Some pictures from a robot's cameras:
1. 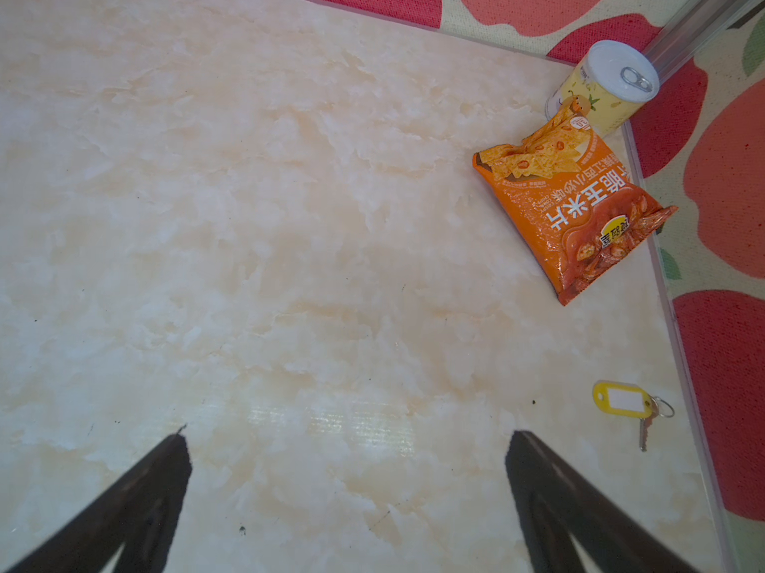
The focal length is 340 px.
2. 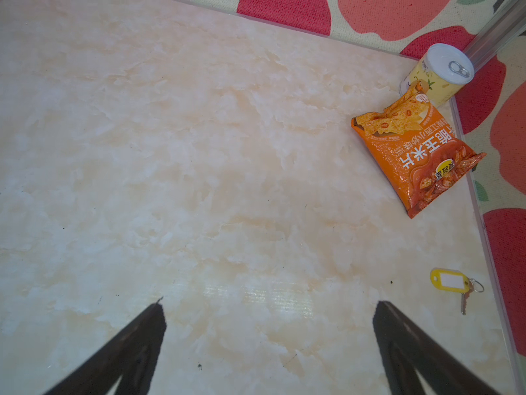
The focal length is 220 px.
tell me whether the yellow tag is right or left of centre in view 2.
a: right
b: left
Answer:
a
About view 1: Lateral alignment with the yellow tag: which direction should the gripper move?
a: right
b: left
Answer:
a
